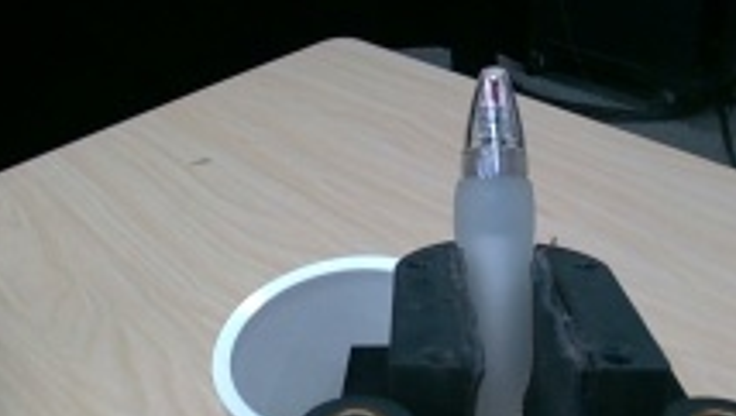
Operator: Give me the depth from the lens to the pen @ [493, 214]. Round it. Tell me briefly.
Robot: Somewhere near 10 centimeters.
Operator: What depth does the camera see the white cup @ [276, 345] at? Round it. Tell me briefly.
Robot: Depth: 27 centimeters.
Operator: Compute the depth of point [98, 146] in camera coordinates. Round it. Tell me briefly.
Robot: I'd say 59 centimeters.
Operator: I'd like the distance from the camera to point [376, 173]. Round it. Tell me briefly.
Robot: 51 centimeters or so.
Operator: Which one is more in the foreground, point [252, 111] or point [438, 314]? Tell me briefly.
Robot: Pretty sure it's point [438, 314].
